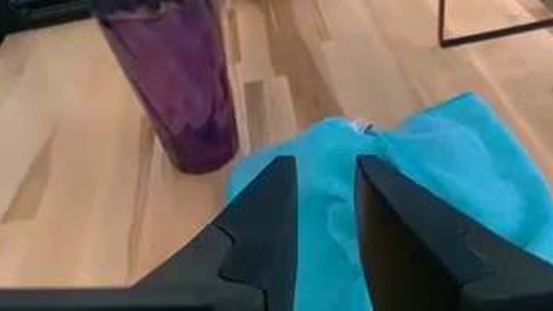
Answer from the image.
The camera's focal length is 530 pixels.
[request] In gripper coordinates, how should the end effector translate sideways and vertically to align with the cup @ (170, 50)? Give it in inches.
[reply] left 3.5 in, then down 2.0 in
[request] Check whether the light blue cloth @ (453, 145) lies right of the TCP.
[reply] yes
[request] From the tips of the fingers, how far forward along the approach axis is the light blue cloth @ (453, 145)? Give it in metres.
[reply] about 0.245 m
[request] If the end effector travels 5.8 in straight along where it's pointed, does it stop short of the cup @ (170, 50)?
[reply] yes
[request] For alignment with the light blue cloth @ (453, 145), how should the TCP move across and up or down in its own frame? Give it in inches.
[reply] right 4.4 in, then down 4.6 in
